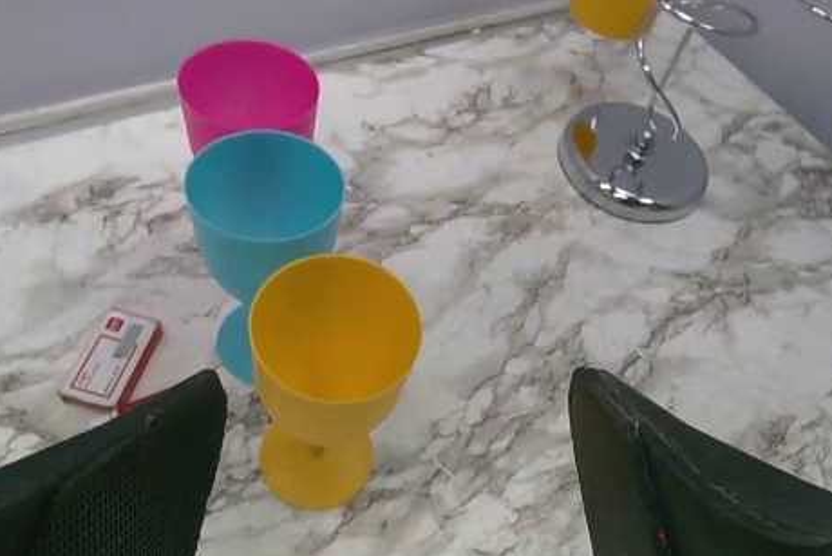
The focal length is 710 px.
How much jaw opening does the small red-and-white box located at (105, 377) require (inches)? 1.6
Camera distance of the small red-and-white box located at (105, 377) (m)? 0.460
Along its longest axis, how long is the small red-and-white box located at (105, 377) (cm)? 6.9
